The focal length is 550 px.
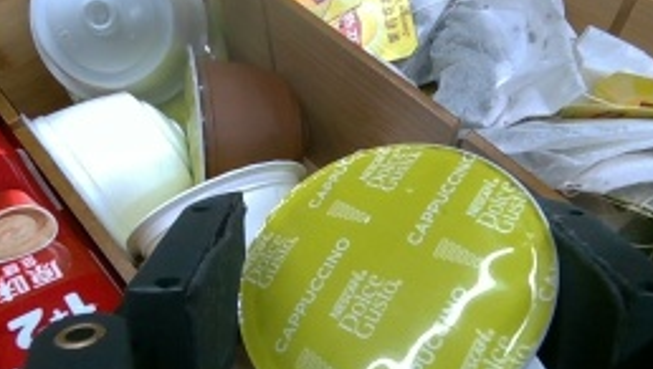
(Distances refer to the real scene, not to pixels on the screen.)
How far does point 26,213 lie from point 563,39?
0.407ft

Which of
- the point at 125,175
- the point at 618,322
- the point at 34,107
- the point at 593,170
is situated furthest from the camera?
the point at 34,107

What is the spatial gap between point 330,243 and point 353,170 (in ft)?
0.047

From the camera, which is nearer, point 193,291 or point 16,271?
point 193,291

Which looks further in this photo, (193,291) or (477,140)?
(477,140)

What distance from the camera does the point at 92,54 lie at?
0.496 ft

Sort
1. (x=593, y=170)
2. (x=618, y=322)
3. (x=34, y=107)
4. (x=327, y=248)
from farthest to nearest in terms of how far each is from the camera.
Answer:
(x=34, y=107)
(x=593, y=170)
(x=327, y=248)
(x=618, y=322)

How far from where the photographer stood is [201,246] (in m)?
0.078

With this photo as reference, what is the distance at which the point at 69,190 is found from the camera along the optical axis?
114mm

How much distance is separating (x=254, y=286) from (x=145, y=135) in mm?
77

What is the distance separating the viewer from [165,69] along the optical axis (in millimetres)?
158

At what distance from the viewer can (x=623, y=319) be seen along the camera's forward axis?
0.064m

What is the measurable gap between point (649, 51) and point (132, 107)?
0.457 feet

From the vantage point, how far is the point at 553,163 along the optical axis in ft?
0.396

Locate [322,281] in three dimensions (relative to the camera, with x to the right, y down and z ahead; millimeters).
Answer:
(-1, 15, 82)

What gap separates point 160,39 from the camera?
0.155m

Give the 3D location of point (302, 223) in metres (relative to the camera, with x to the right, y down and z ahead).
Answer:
(-0.004, 0.006, 0.090)

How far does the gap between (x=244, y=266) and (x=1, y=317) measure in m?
0.043

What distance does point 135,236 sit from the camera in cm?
11.8

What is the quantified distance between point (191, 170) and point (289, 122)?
1.19 inches

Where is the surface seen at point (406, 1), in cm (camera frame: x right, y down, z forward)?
(2.3, -5.4, 16.4)

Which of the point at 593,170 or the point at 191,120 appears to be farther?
the point at 191,120

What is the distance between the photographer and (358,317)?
7.7cm
